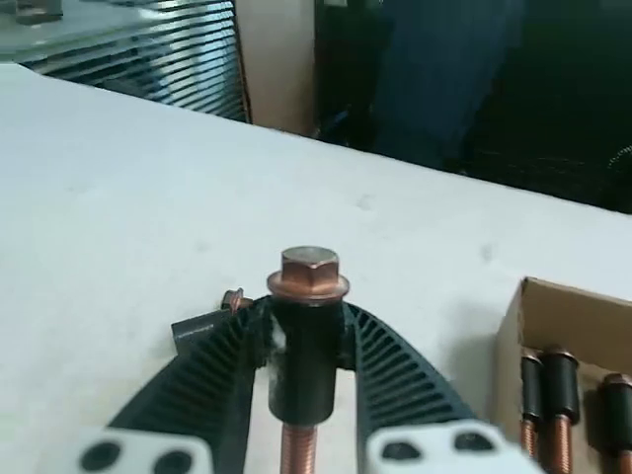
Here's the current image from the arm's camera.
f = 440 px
From this vantage point, how far off is the sleeved bolt at <301, 360>?
Answer:
4.4in
What's the 3D distance the sleeved bolt at <301, 360> to pixel <480, 206>?
Answer:
14.7in
camera to pixel <480, 206> distance pls
Answer:
17.5in
